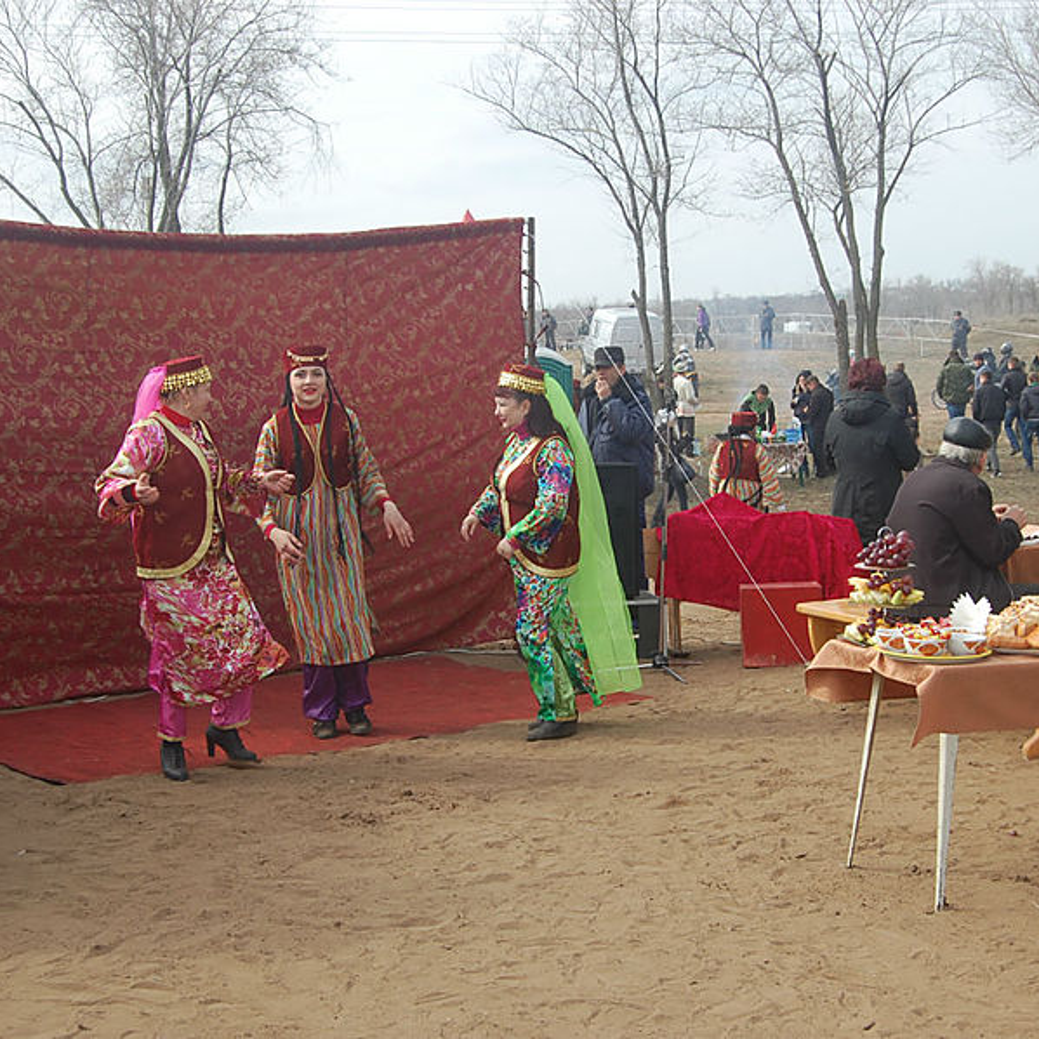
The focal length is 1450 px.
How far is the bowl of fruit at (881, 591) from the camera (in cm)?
439.5
